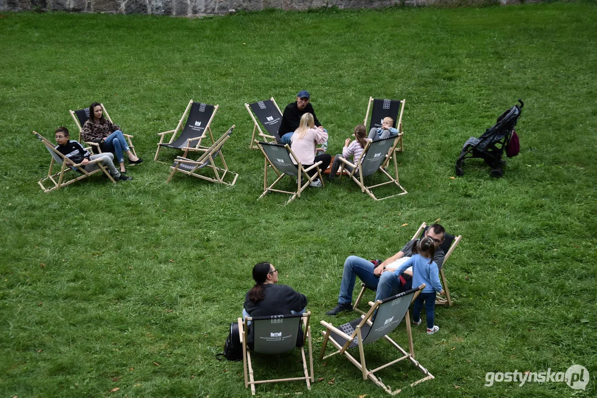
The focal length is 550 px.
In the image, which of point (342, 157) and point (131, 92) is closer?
point (342, 157)

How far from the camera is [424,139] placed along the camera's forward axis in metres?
10.5

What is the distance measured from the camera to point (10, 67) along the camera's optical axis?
1434 cm

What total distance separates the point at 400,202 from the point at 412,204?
0.58ft

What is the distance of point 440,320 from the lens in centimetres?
571

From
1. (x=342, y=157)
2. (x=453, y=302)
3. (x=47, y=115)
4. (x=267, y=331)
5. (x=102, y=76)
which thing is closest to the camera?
(x=267, y=331)

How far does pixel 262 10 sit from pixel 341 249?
12.4 metres

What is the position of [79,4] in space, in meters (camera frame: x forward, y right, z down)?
(17.53, -6.96, -6.20)

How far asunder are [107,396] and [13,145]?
7.31 meters

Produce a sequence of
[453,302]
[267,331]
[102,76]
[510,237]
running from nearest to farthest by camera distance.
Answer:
1. [267,331]
2. [453,302]
3. [510,237]
4. [102,76]

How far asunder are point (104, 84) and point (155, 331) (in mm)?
9432

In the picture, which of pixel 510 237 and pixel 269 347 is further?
pixel 510 237

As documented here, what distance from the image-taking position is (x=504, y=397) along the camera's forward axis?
4.62m

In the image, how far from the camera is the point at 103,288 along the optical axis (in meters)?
6.24

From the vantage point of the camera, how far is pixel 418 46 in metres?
14.9

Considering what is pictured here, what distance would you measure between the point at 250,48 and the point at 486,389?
493 inches

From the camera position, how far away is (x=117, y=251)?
7117mm

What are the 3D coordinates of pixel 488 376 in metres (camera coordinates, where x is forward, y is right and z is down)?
(4.86, 1.68, 1.57)

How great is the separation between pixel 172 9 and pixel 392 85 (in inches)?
331

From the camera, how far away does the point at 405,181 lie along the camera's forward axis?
354 inches

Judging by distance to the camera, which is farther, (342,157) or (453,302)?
(342,157)

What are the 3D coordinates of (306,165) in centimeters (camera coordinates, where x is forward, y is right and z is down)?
(872, 13, -53)

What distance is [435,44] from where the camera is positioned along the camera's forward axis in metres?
14.9
